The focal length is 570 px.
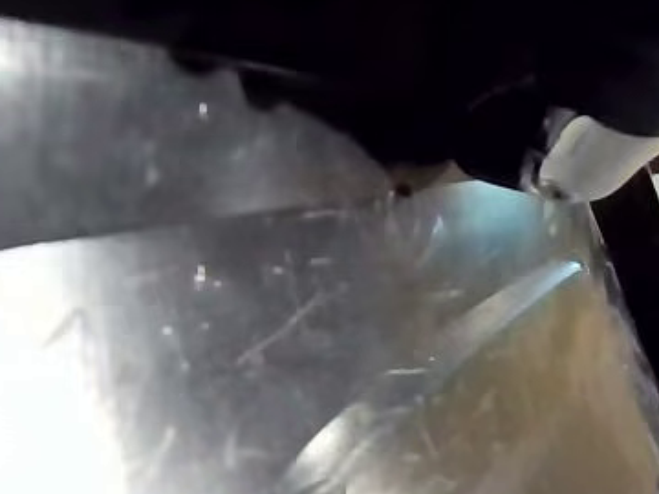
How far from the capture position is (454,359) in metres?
0.11

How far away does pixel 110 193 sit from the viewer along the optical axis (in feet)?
0.25

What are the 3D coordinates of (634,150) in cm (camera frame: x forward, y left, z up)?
(8.8, -4.5, 1.4)

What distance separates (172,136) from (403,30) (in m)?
0.05

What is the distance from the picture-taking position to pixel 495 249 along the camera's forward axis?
5.08 inches

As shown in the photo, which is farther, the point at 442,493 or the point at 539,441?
the point at 539,441

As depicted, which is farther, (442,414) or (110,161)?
(442,414)

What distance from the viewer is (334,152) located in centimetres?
12.0

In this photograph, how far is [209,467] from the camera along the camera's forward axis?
73 millimetres

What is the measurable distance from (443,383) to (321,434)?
3.1 centimetres

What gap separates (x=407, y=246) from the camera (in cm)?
11.2

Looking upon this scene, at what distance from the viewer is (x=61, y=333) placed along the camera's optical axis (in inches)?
2.60

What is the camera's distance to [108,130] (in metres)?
0.08

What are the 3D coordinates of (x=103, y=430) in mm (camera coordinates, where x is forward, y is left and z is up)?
(66, 27, -22)

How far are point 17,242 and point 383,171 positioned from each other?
0.07 m

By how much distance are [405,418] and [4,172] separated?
72 millimetres

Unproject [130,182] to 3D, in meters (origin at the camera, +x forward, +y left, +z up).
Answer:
(0.079, 0.027, 0.009)

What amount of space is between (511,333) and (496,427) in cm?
2.0

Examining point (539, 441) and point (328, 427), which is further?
point (539, 441)

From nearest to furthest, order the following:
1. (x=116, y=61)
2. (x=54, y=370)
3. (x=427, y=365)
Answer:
(x=54, y=370)
(x=116, y=61)
(x=427, y=365)

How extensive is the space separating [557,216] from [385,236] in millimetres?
61

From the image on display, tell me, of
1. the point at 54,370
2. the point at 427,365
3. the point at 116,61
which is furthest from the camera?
the point at 427,365

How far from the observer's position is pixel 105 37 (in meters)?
0.08
